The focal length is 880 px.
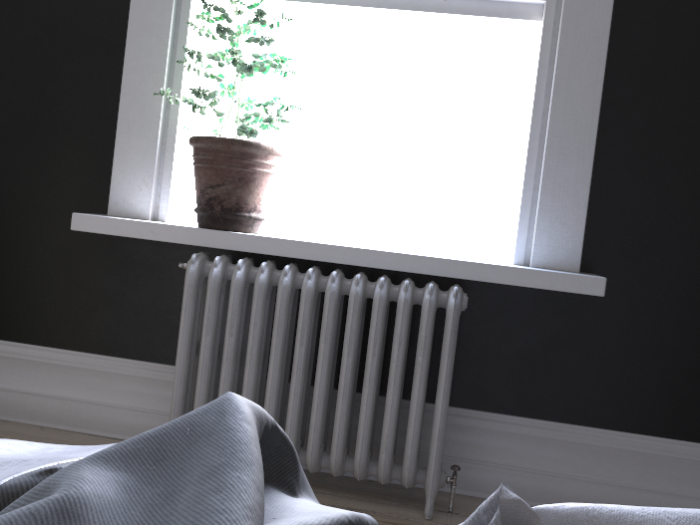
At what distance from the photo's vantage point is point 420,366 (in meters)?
3.11

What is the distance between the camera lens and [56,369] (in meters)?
3.68

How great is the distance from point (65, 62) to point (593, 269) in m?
2.30

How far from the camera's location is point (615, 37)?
335cm

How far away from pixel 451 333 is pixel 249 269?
776mm

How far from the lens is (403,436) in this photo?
349 cm

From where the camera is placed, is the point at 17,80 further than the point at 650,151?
Yes

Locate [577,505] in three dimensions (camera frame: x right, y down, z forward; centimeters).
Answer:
(22, 23, 85)

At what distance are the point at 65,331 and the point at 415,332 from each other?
1.47 m

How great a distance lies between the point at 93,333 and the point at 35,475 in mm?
2956

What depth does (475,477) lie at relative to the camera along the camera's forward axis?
11.3ft

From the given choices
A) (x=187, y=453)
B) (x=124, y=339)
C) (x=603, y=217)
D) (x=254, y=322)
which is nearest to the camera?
(x=187, y=453)

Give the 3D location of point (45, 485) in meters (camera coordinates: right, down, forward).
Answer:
(-0.25, 0.19, 0.73)

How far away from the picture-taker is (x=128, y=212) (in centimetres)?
349

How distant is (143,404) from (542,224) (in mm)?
1760

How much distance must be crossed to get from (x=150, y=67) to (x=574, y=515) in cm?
298

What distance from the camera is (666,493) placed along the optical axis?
3359 millimetres

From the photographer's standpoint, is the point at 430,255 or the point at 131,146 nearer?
the point at 430,255

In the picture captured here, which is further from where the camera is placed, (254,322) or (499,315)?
(499,315)

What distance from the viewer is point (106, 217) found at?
11.0ft

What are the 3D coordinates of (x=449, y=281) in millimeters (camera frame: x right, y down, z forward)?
(388, 74, 3472)

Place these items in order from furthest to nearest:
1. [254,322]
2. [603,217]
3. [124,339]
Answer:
[124,339], [603,217], [254,322]

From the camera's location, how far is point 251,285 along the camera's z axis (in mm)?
3373
